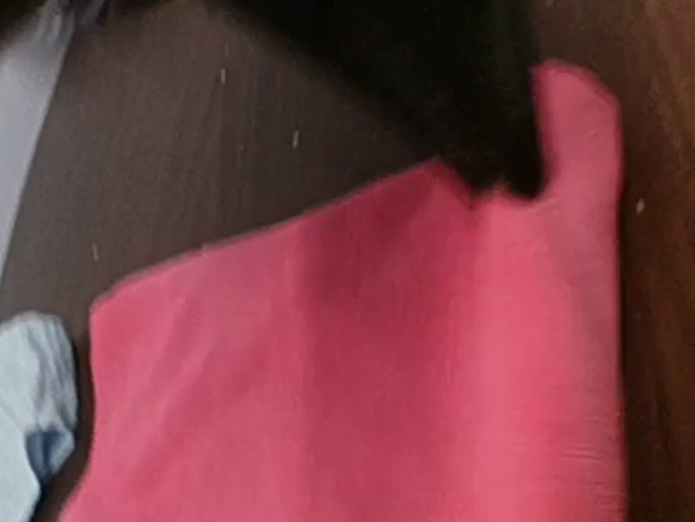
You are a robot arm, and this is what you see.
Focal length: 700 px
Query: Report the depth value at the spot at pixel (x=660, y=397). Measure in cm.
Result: 14.2 centimeters
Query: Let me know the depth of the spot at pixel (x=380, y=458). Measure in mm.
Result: 191 millimeters
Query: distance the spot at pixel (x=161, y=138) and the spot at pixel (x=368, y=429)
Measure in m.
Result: 0.280 meters
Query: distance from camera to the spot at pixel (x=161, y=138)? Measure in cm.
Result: 41.9 centimeters
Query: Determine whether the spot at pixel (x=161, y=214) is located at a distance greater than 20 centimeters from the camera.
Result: yep
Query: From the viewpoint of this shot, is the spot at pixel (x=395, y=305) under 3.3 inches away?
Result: nope
